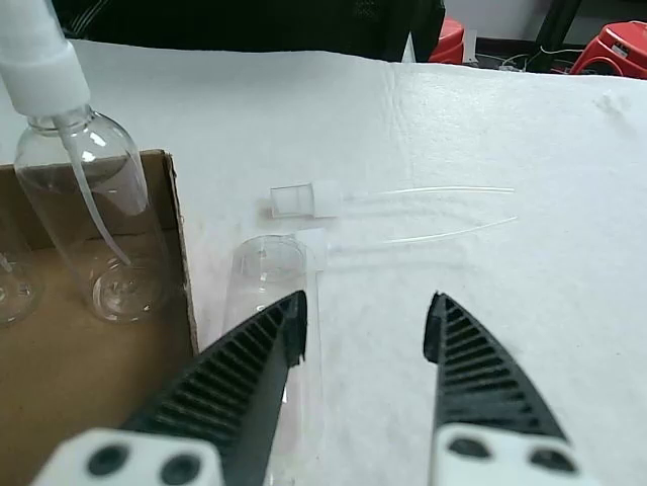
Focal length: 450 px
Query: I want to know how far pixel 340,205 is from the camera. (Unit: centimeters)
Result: ~29 centimeters.
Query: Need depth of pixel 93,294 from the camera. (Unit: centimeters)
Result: ~21 centimeters.
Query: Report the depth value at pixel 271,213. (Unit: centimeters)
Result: ~28 centimeters.
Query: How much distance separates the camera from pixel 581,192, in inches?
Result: ~13 inches.
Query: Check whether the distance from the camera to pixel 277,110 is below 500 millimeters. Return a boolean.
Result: True
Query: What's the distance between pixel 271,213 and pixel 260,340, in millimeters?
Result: ~174 millimeters.
